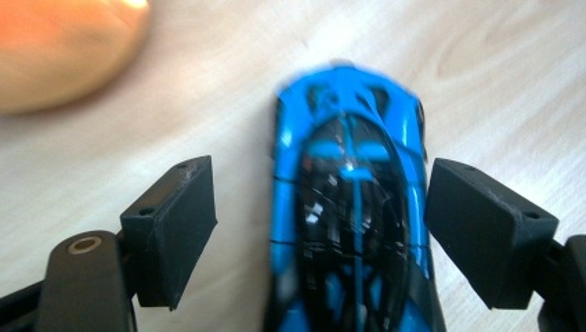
Q: how far away is the blue toy car at (x=353, y=208) from the camera in this shot
A: 111 mm or so.
Q: how far away is the point at (x=297, y=311) from the camera in this shot
A: I'd estimate 106 mm.
Q: Need depth of the point at (x=225, y=300) from the camera.
A: 132 mm or so.
